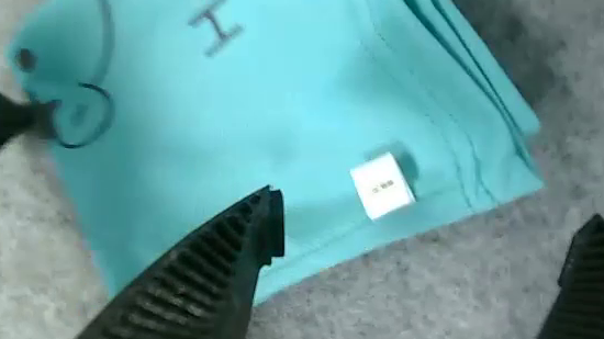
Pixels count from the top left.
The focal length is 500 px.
- I'm curious how wide the little white tag @ (382, 185) is. In inches, please. Just the number.
= 0.7
